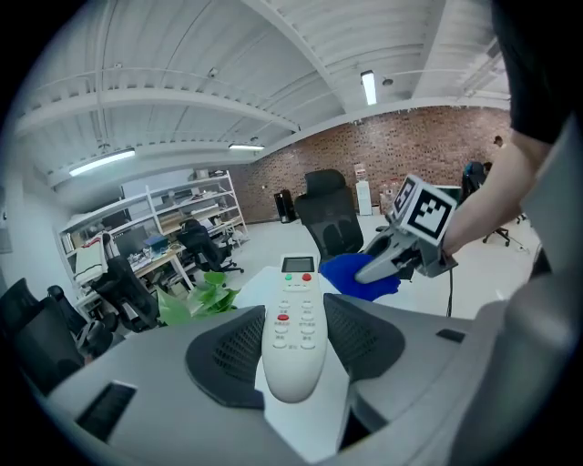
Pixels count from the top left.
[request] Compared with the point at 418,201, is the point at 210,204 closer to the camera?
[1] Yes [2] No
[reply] [2] No
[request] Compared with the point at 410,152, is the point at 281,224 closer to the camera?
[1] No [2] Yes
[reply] [1] No
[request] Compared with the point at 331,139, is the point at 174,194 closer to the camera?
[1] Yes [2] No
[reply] [1] Yes
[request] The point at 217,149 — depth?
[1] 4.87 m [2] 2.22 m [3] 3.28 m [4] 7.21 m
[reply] [3] 3.28 m
